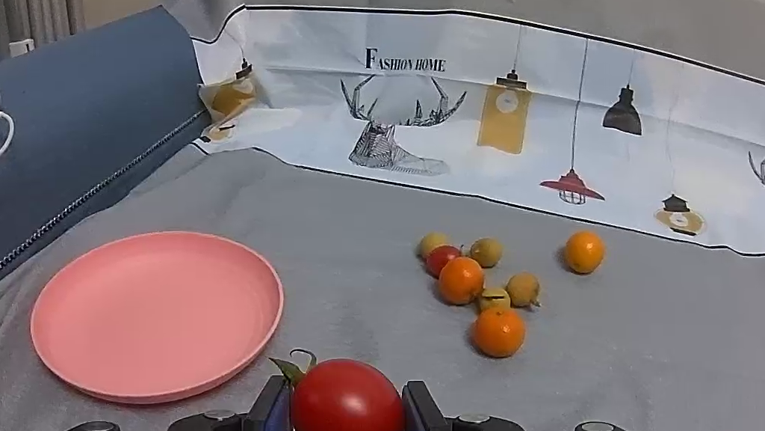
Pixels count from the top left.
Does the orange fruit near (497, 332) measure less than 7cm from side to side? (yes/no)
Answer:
Yes
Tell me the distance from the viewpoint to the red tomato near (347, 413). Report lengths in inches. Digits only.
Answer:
5.0
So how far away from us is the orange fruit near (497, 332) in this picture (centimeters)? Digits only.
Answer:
39.8
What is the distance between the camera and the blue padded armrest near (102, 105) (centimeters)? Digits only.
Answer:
53.2
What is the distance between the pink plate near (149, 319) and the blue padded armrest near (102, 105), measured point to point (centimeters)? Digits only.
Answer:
25.9
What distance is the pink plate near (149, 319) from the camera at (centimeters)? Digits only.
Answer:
41.6
